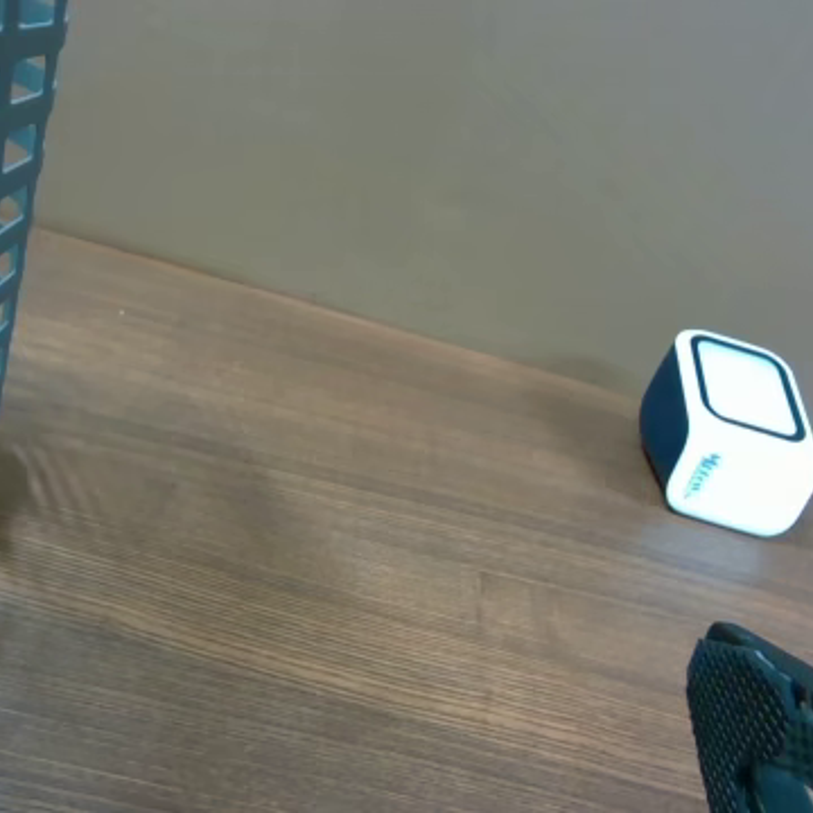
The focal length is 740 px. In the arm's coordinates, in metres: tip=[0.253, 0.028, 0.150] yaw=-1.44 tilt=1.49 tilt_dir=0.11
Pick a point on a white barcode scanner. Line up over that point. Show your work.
White barcode scanner: pixel (730, 448)
Where the gripper would land: below the picture
Error right in the picture ≈ 0.293 m
Error up in the picture ≈ 0.313 m
Picture right, in the arm's axes = (cos(yaw), sin(yaw)) = (cos(-1.44), sin(-1.44)) = (0.130, -0.991)
Picture up, in the arm's axes = (-sin(yaw), cos(yaw)) = (0.991, 0.130)
Move = error right × picture right + error up × picture up = 0.293 × (0.130, -0.991) + 0.313 × (0.991, 0.130) = (0.348, -0.250) m
New position = tip + move = (0.253, 0.028) + (0.348, -0.250) = (0.601, -0.222) m
Distance to move = √(0.348² + (-0.250)²) = 0.428 m
Lined up already (within 0.02 m)? 0.428 ≥ 0.02, so no
